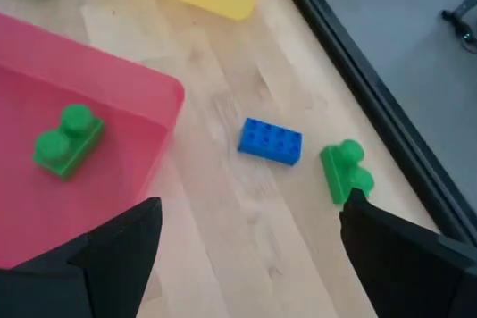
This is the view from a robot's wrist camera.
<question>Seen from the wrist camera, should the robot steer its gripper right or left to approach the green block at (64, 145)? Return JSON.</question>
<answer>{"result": "left"}</answer>
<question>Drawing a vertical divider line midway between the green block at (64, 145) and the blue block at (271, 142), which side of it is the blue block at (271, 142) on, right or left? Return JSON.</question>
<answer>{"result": "right"}</answer>
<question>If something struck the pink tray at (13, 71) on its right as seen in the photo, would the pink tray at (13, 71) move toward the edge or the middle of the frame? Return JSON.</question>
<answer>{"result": "the edge"}</answer>
